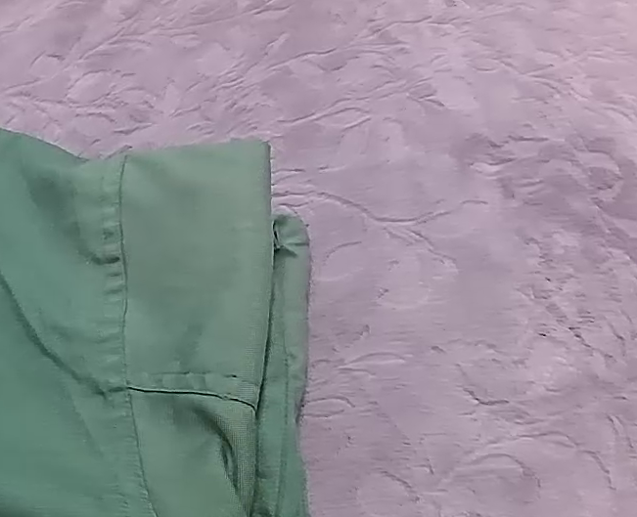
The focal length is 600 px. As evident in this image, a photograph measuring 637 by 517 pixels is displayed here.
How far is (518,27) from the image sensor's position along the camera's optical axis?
0.406 metres

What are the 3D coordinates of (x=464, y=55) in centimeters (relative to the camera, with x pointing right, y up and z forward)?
(9.7, 13.6, 37.1)

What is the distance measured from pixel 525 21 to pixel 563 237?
19.6 cm

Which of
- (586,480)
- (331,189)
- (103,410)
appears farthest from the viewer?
(331,189)

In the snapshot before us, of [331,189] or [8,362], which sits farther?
[331,189]

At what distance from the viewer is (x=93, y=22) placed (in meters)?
0.363

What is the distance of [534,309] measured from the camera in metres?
0.298

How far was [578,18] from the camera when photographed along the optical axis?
17.02 inches

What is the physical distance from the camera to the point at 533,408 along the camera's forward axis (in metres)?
0.273

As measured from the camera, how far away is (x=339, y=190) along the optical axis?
0.313 metres

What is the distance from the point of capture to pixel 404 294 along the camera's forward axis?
0.295 meters

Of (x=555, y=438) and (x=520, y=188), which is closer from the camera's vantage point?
(x=555, y=438)

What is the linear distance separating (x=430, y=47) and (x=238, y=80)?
125 mm

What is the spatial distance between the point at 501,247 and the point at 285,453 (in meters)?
0.172

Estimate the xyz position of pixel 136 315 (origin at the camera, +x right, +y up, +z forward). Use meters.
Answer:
(-0.068, -0.020, 0.217)

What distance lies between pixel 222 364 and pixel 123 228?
0.240ft

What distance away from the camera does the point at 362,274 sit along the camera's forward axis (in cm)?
29.8
